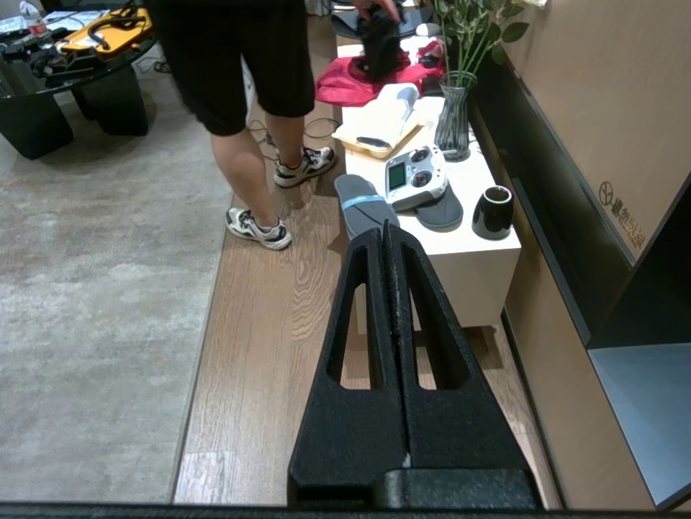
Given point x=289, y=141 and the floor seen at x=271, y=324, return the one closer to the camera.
the floor seen at x=271, y=324
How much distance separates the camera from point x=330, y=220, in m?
1.723m
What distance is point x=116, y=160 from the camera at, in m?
2.054m
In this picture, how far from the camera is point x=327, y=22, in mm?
3018mm
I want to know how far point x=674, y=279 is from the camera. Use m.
0.772m
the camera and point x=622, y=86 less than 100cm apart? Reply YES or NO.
YES
